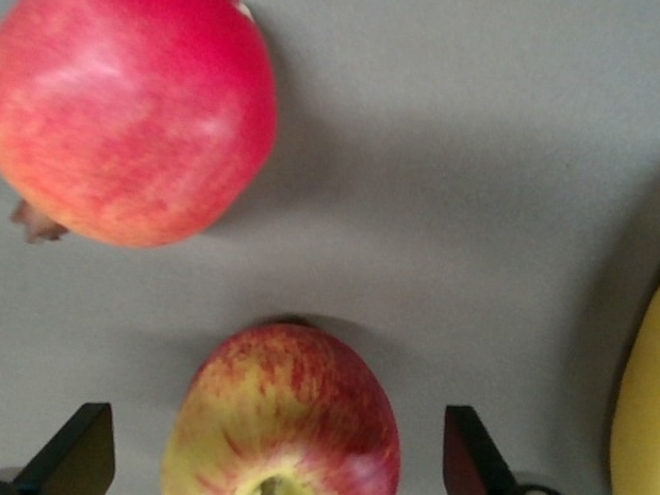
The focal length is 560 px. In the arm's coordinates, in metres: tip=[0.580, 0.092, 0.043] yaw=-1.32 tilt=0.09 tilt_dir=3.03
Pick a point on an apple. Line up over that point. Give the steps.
Apple: pixel (282, 463)
Going straight down, the gripper lands at: (278, 436)
Error right in the picture ≈ 0.002 m
Error up in the picture ≈ 0.000 m
Picture right, in the arm's axes = (cos(yaw), sin(yaw)) = (cos(-1.32), sin(-1.32)) = (0.248, -0.969)
Picture up, in the arm's axes = (-sin(yaw), cos(yaw)) = (0.969, 0.248)
Move = error right · picture right + error up · picture up = 0.002 · (0.248, -0.969) + 0.000 · (0.969, 0.248) = (0.000, -0.002) m
Goal = tip + move = (0.580, 0.092) + (0.000, -0.002) = (0.580, 0.090) m
Length of the move = √(0.000² + (-0.002)²) = 0.002 m
Lined up before the move (within 0.02 m)? 0.002 < 0.02, so yes
